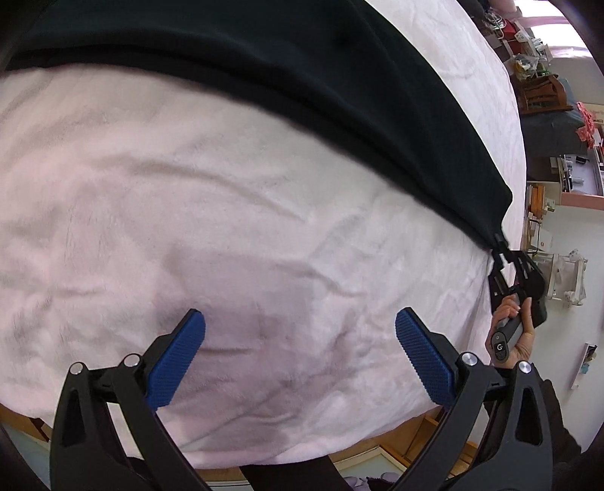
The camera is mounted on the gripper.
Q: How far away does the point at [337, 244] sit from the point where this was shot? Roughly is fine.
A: Estimated at 0.16 meters.
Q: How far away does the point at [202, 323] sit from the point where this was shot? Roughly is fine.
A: Estimated at 0.10 meters.
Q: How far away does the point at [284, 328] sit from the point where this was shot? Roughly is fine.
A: Estimated at 0.14 meters.
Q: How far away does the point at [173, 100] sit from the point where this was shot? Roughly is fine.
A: Estimated at 0.11 meters.
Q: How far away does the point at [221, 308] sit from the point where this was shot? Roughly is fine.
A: Estimated at 0.12 meters.
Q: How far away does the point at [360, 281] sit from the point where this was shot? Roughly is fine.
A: Estimated at 0.17 meters.
